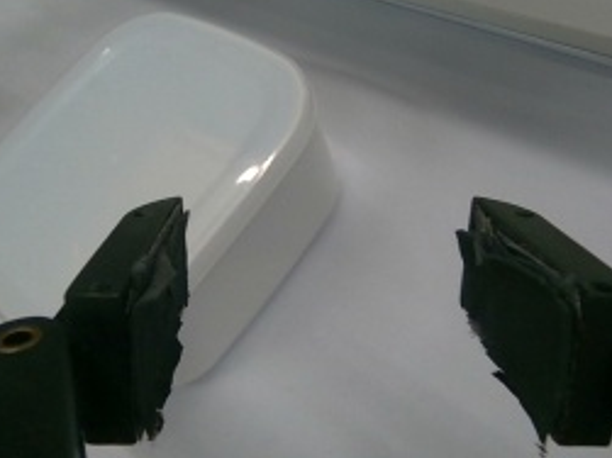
Which is at a greater distance from the camera, the surface at (81, 230) or the surface at (313, 286)?
the surface at (313, 286)
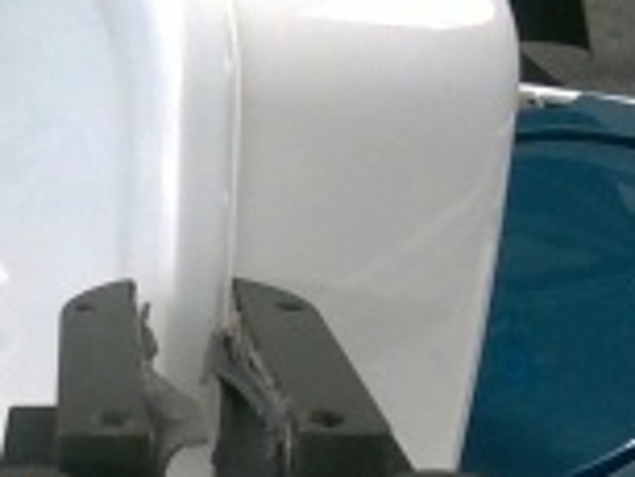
Which is at a greater distance from the camera, the surface at (421, 105) or the surface at (624, 304)?
the surface at (624, 304)
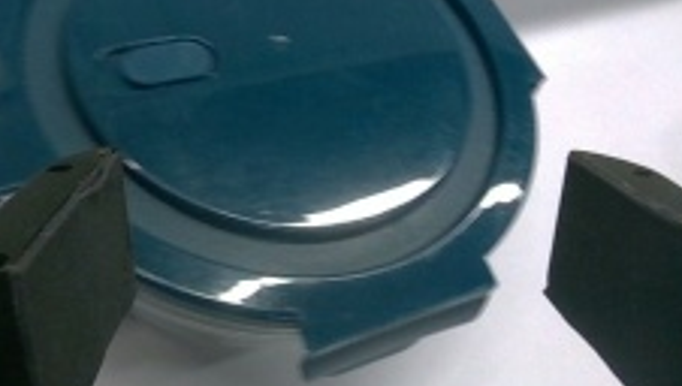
Which is at a greater distance from the camera, the surface at (562, 7) or the surface at (261, 203)?
the surface at (562, 7)
